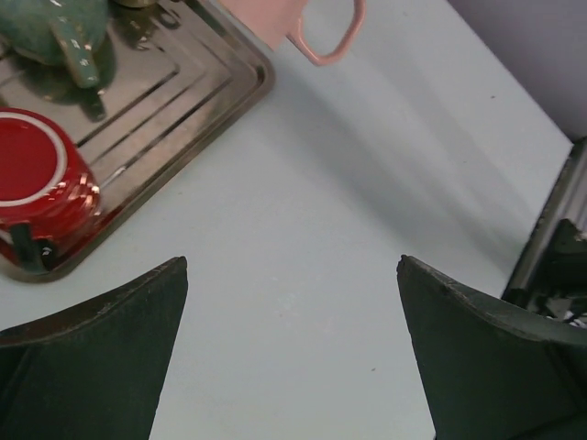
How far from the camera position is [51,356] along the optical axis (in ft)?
0.221

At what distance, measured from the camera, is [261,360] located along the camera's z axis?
1.183ft

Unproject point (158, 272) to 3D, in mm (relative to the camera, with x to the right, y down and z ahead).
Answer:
(-48, 17, 123)

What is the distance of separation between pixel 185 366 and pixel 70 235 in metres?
0.159

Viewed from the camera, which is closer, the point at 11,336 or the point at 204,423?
the point at 11,336

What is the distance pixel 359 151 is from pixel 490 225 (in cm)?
23.3

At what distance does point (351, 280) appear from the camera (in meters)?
0.419

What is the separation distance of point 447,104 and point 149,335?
0.558m

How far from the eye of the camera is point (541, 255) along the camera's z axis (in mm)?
536

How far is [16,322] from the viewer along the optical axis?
0.963 ft

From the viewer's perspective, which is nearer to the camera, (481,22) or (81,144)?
(81,144)

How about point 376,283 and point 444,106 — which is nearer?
point 376,283

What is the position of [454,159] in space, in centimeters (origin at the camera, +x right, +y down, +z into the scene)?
(23.3, -9.4, 52.6)

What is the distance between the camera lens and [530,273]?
52.1cm

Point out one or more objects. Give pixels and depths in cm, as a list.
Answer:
- red mug [38, 183]: 24.7 cm
- pink handle [326, 38]: 48.7 cm

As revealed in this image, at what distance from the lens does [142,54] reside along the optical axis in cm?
38.6

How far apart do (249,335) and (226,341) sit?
24 mm

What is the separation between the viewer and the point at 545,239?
550 millimetres
